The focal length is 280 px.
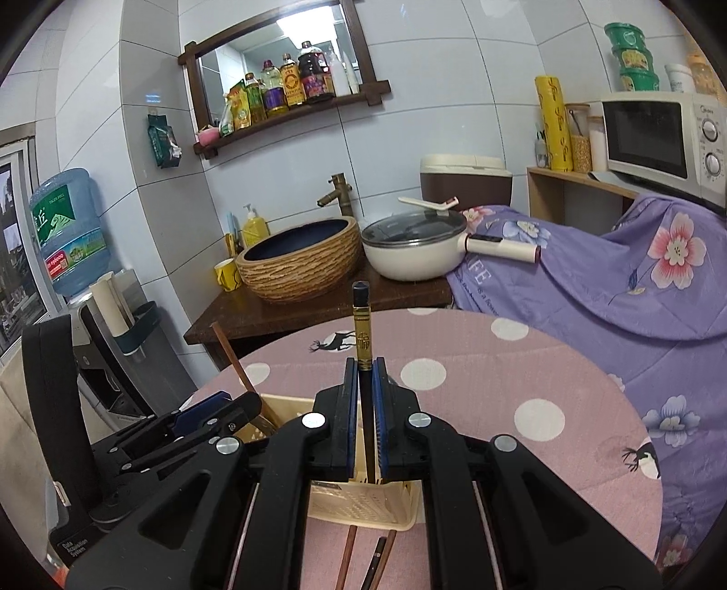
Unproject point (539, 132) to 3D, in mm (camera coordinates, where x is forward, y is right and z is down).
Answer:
(801, 694, -633)

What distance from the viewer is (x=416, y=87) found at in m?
0.797

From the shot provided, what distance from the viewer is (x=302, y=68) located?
27.23 inches

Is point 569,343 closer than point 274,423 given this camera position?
No

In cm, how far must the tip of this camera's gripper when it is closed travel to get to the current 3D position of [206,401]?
13.5

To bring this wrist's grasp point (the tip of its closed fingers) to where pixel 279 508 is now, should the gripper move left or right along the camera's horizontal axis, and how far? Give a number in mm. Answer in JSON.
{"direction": "left", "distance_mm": 19}

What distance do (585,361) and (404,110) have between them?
944 mm

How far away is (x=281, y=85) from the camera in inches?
29.01

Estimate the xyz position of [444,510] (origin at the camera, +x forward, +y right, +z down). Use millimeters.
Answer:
(45, 18, 47)

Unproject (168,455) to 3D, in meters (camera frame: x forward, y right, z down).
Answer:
(0.096, -0.097, 0.081)

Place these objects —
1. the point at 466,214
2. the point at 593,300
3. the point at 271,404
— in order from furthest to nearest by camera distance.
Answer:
the point at 466,214 → the point at 593,300 → the point at 271,404

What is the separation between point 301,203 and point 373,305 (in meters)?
0.578

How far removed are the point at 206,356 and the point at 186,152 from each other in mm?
779

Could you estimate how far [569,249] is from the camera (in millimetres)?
531

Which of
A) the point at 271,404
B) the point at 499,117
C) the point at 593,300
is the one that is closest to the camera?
the point at 271,404

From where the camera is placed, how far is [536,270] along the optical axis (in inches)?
21.43

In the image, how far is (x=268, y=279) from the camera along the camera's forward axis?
2.244 ft

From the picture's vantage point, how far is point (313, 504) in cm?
20.4

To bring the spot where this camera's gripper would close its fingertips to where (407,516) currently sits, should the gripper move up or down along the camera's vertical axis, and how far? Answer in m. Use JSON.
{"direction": "down", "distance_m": 0.168}

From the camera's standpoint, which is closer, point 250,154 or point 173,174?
point 173,174

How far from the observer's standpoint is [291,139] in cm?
89.9

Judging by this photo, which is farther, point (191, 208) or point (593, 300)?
point (191, 208)

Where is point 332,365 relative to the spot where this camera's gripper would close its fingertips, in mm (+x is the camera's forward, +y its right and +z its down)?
(359, -56, 93)

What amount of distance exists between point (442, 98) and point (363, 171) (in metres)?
0.419

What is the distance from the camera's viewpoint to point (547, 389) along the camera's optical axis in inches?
12.36

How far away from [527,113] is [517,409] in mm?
1094

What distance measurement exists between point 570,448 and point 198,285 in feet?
3.510
